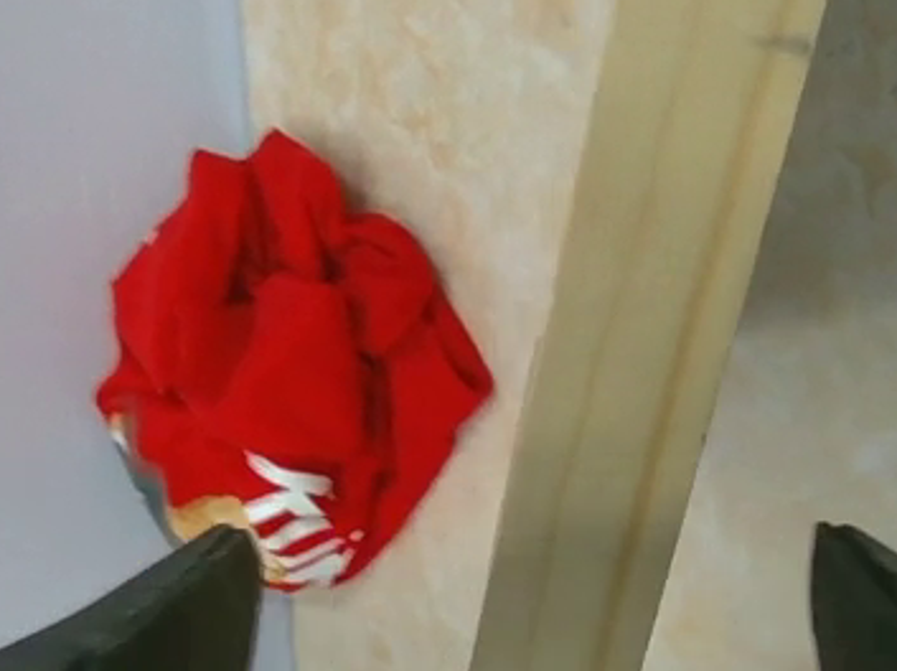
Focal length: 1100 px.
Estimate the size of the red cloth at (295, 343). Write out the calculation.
Real size ≈ 18.5 cm
Edges: (173, 508), (388, 219)
Size in pixels = sqrt((388 - 173)^2 + (508 - 219)^2) = 360 px
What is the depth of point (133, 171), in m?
0.632
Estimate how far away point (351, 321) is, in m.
0.505
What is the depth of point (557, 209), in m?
0.469
